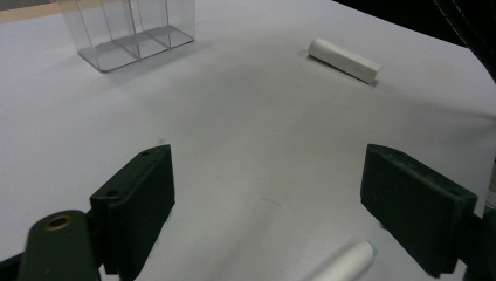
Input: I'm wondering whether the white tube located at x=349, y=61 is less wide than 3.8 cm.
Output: yes
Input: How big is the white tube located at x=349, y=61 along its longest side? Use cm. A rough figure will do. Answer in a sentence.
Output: The longest measurement of the white tube located at x=349, y=61 is around 9 cm.
